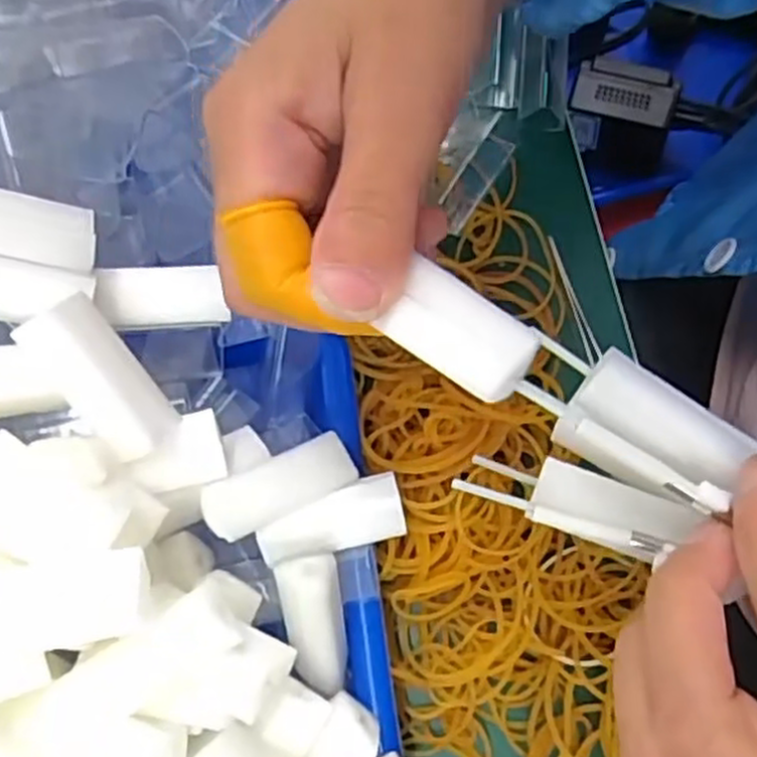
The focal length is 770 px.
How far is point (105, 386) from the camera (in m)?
0.198
